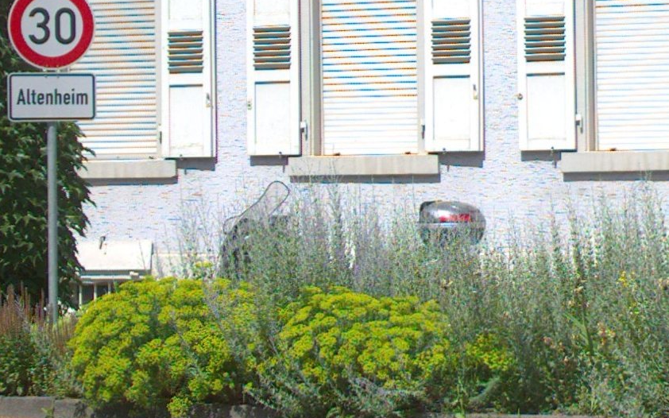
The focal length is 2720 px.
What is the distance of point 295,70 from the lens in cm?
2399

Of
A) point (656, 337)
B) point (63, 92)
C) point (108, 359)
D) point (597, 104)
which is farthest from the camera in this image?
point (597, 104)

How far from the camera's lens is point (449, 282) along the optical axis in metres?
17.0

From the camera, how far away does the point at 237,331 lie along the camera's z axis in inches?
650

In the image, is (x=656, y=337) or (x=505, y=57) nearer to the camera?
(x=656, y=337)

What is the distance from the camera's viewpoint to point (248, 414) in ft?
54.7

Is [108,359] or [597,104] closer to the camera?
[108,359]

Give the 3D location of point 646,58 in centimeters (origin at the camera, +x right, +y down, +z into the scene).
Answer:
(263, -126, 2286)

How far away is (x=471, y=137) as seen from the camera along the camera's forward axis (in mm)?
23309

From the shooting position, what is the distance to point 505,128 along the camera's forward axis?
76.2 ft

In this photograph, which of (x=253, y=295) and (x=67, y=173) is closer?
(x=253, y=295)

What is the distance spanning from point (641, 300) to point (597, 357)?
585 mm

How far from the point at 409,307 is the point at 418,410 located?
2.79ft

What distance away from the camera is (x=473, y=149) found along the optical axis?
23.3m

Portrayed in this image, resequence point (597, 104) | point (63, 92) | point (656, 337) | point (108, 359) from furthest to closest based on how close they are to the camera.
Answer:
point (597, 104)
point (63, 92)
point (108, 359)
point (656, 337)

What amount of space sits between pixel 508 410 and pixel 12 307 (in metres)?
4.90

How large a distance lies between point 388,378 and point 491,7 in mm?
7935

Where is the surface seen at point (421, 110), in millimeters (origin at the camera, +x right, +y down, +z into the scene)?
(757, -857, 23753)

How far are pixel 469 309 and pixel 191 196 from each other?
8.98m

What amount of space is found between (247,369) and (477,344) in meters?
1.56

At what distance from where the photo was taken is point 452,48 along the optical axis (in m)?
23.4

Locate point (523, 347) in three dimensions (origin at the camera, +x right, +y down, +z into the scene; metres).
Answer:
(1.10, 0.80, 15.81)

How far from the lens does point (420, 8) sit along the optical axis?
23.7 m
